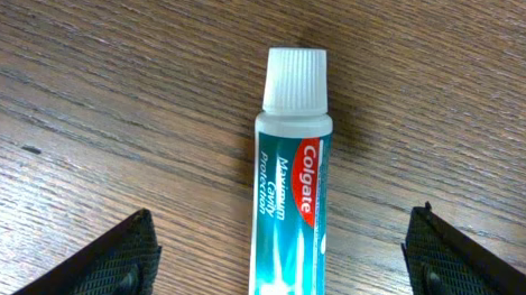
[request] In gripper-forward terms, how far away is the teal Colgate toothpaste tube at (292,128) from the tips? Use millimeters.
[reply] 12
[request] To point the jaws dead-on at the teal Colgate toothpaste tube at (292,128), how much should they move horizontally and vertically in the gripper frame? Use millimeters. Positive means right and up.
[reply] [3, 23]
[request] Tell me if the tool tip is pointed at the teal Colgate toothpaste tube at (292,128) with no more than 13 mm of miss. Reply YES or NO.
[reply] NO
